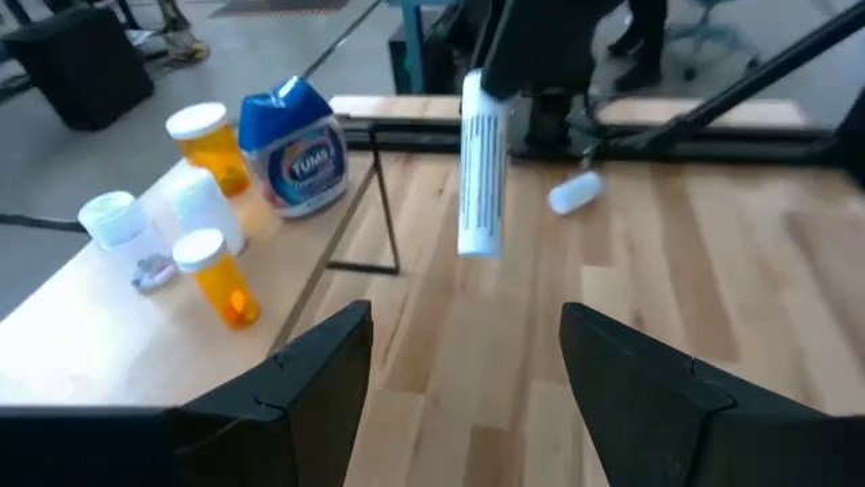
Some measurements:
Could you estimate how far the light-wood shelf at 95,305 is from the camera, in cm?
29.0 cm
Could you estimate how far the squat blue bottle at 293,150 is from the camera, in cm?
29.9 cm
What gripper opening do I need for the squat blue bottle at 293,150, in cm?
6.8 cm
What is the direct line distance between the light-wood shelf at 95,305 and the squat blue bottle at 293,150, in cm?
16.8 cm
